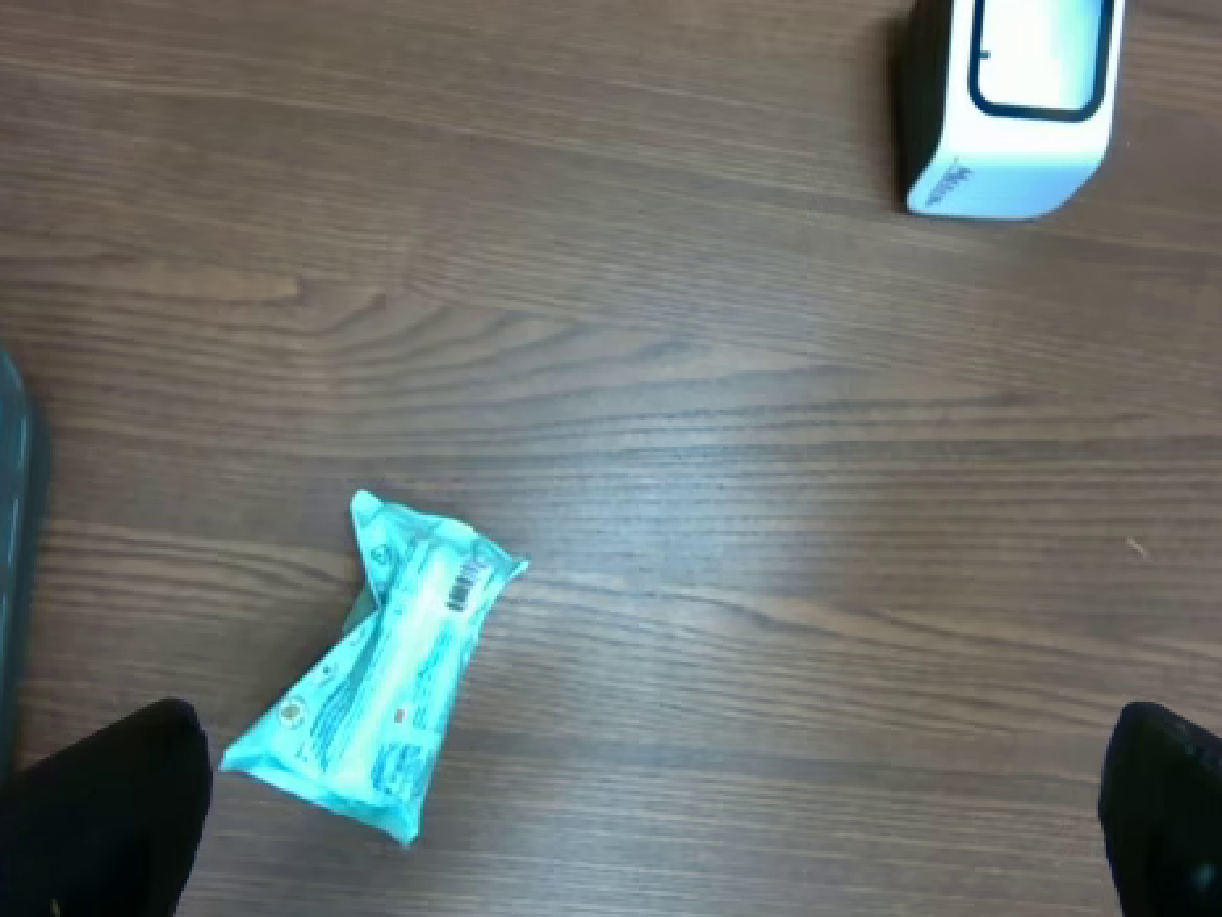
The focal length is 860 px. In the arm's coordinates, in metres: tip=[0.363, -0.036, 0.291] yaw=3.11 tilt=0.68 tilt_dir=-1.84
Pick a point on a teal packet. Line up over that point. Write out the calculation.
Teal packet: at (342, 744)
Spot straight below the gripper: (514, 654)
Offset right in the image ≈ -0.067 m
Offset up in the image ≈ -0.034 m
Image right, in the arm's axes = (cos(yaw), sin(yaw)) = (cos(3.11), sin(3.11)) = (-1.000, 0.032)
Image up, in the arm's axes = (-sin(yaw), cos(yaw)) = (-0.032, -1.000)
Move = offset right * image right + offset up * image up = -0.067 * (-1.000, 0.032) + (-0.034) * (-0.032, -1.000) = (0.068, 0.032) m
Target = tip + move = (0.363, -0.036) + (0.068, 0.032) = (0.431, -0.004) m
Distance to move = sqrt(0.068^2 + 0.032^2) = 0.075 m
Lined up before the move (within 0.02 m)? 0.075 >= 0.02, so no
